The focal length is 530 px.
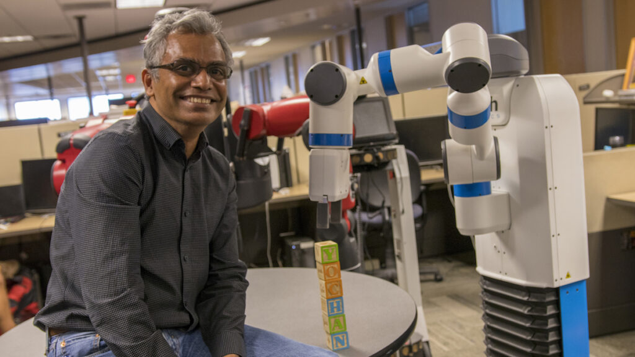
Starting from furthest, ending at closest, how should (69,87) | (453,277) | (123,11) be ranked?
(69,87) > (123,11) > (453,277)

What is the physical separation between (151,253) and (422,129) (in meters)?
3.00

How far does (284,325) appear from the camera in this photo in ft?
4.51

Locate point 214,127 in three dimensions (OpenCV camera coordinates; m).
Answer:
(-0.47, -0.23, 2.38)

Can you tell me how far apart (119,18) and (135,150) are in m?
6.47

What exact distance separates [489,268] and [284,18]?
630cm

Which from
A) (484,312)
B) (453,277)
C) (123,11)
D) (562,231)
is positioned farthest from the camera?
(123,11)

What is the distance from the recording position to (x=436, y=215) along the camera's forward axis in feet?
14.4

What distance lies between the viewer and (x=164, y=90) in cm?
119

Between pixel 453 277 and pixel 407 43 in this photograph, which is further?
pixel 407 43

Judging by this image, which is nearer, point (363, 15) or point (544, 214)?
point (544, 214)

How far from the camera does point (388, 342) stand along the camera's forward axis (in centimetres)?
119

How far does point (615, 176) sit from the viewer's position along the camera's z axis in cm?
244

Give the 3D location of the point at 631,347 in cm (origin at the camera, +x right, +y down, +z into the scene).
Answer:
(143, 77, 241)

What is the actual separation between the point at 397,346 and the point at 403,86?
58 cm

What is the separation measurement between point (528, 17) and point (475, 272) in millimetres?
3078

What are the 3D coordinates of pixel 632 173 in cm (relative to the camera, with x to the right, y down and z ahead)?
(147, -2, 246)

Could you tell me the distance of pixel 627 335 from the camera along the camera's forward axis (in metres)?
2.54

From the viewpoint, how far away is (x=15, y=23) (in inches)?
262

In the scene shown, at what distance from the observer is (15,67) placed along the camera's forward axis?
906 cm

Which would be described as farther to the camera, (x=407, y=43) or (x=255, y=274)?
(x=407, y=43)

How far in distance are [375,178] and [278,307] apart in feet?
5.69

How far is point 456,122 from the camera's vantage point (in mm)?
1193
